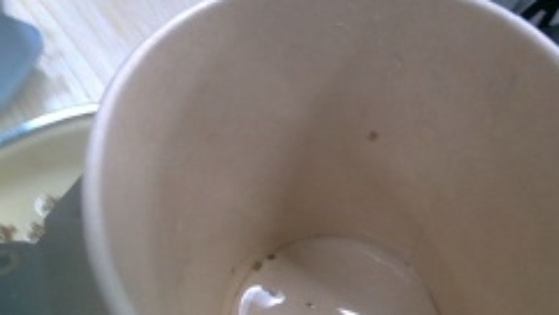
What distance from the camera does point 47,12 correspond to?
35.2 cm

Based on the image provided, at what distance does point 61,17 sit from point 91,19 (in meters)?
0.020

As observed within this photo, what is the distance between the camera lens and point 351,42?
0.269 ft

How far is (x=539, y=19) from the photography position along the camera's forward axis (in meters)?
0.982

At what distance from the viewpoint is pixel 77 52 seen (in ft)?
1.128

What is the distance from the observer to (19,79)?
0.292 metres

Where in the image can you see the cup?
(372, 186)

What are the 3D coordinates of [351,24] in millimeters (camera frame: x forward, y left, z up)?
(80, -12, 21)

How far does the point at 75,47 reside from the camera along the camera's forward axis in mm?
345

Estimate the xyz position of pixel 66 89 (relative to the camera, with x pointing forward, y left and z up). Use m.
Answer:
(0.328, 0.140, 0.045)

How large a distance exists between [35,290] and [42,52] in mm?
317

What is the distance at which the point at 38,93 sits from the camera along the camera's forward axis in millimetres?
321

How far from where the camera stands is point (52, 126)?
6.99 inches
